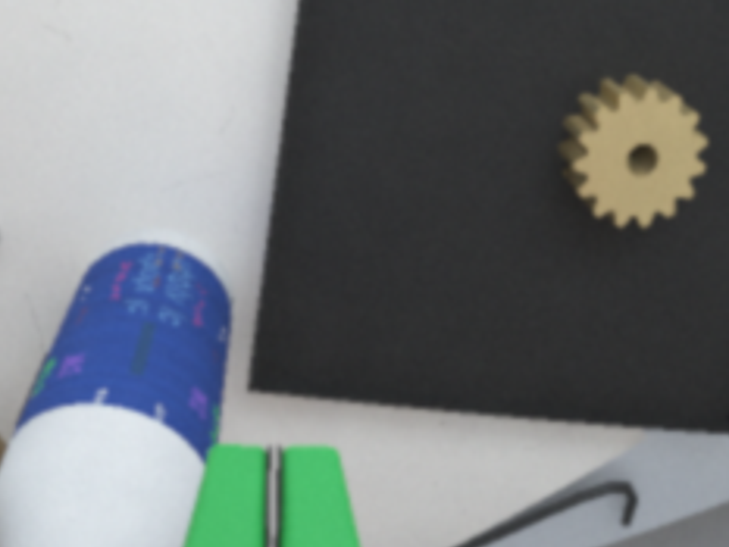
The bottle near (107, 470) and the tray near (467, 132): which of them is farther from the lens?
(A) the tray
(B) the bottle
A
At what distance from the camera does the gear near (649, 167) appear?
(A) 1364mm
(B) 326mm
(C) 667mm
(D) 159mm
B
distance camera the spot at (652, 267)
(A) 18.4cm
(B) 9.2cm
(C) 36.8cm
C
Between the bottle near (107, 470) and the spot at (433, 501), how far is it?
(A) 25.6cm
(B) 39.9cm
A
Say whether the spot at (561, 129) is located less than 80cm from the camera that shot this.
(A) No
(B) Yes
B
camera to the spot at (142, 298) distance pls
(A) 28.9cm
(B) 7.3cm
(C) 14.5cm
A
